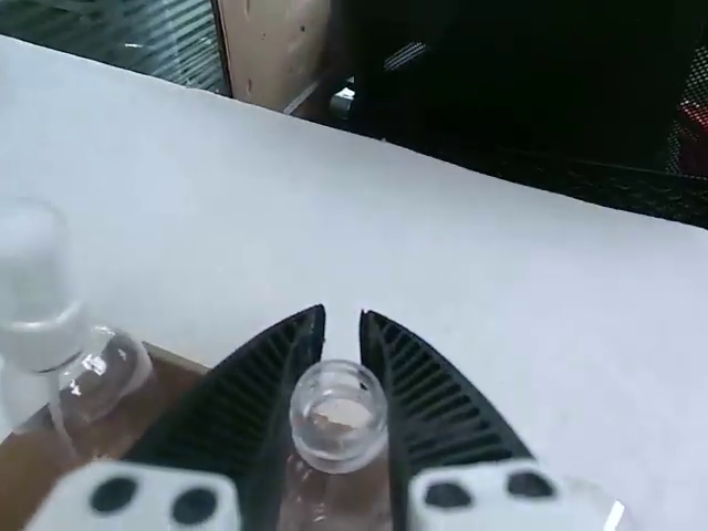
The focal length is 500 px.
What is the distance between the camera and point (x=522, y=294) (centimeters)? Format: JSON
Answer: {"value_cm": 32}
Checking: how far is point (x=440, y=428) from my camera right now (centimeters)? Format: JSON
Answer: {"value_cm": 9}
Now find how far point (x=23, y=330) is from point (x=522, y=294). (Unit: centimeters) Format: JSON
Answer: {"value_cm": 27}
What's the straight distance from point (x=34, y=163) over to point (x=340, y=158) (centimeters)? Format: JSON
Answer: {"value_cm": 24}
Find out if point (x=34, y=163) is farther than 30 cm from the camera
Format: JSON
Answer: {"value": true}
How far would I have to move to get from point (x=148, y=128) to point (x=440, y=428) in a straight line (centimeters)? Format: JSON
Answer: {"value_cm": 43}
Of point (x=23, y=330) and point (x=340, y=158), which lies nearer to the camera? Format: JSON
Answer: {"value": "point (x=23, y=330)"}
